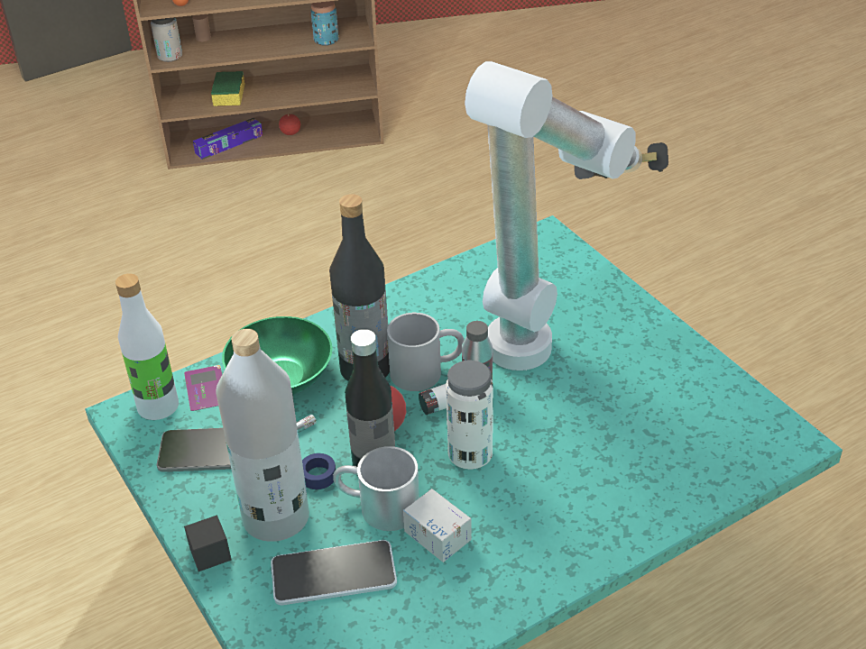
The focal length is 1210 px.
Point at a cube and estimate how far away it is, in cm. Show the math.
Location: (207, 543)
Edge pixels: (200, 520), (215, 565)
Size in pixels = √((215 − 200)² + (565 − 520)²) = 47 px
Actual size ≈ 6.0 cm
Depth = focal length × actual size ÷ size in pixels = 1210 × 6.0 ÷ 47 = 154.5 cm
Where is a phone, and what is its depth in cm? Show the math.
Location: (333, 572)
Edge pixels: (273, 581), (393, 563)
Size in pixels = √((393 − 273)² + (581 − 563)²) = 121 px
Actual size ≈ 15.0 cm
Depth = focal length × actual size ÷ size in pixels = 1210 × 15.0 ÷ 121 = 150.0 cm
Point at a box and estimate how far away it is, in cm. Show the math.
Location: (437, 525)
Edge pixels: (412, 504), (463, 545)
Size in pixels = √((463 − 412)² + (545 − 504)²) = 65 px
Actual size ≈ 8.3 cm
Depth = focal length × actual size ÷ size in pixels = 1210 × 8.3 ÷ 65 = 154.5 cm
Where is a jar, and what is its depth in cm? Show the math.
Location: (469, 414)
Edge pixels: (446, 414), (492, 414)
Size in pixels = 492 − 446 = 46 px
Actual size ≈ 5.9 cm
Depth = focal length × actual size ÷ size in pixels = 1210 × 5.9 ÷ 46 = 155.2 cm
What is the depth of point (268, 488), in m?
1.48
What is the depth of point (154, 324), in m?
1.64
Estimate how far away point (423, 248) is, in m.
3.01
